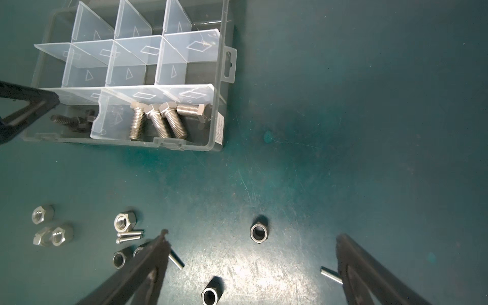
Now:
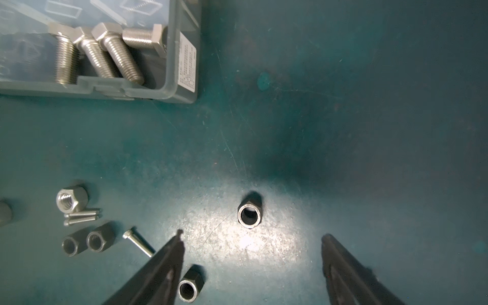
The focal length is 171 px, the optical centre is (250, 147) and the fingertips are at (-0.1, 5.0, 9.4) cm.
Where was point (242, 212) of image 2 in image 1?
[253, 230]
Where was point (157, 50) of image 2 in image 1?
[199, 118]
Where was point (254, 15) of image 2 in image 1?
[261, 95]
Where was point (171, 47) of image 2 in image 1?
[213, 121]
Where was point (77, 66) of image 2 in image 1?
[143, 126]
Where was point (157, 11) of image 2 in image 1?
[202, 97]
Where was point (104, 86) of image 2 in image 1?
[168, 142]
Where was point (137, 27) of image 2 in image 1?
[186, 103]
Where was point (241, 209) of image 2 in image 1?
[253, 227]
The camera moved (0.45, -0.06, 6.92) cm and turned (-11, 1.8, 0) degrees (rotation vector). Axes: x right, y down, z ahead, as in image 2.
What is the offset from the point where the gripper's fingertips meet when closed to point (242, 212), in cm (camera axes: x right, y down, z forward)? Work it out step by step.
Match in image 1: (253, 230)
Lens distortion: small, but non-square pixels can throw off triangulation
Depth ≈ 15.6 cm
Right of the camera ≈ -0.7 cm
Down from the camera ≈ 5.6 cm
Offset = (right, down, depth) - fingertips = (-0.7, 5.6, 15.6) - (-0.1, 5.0, 9.4) = (-0.6, 0.6, 6.2) cm
Between the fingers? no
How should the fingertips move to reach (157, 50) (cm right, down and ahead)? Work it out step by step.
Match in image 1: (199, 118)
Lens distortion: small
Corrected for the turn = (199, 118) rotated by (11, -1.8, 0) degrees = (190, 82)
Shift in x = 190 - 157 = 33 px
Pixels from centre = 190 - 250 = -60 px
Depth = (focal length * move right - pixels from centre * move ahead) / shift = (171 * 0.45 - (-60) * 6.92) / 33 = (76.95 - (-415.2)) / 33 = 492.15 / 33 = 14.9 cm
Right of the camera ≈ -8.2 cm
Down from the camera ≈ -7.9 cm
Offset = (right, down, depth) - fingertips = (-8.2, -7.9, 14.9) - (-0.1, 5.0, 9.4) = (-8.1, -12.9, 5.5) cm
Between the fingers? no
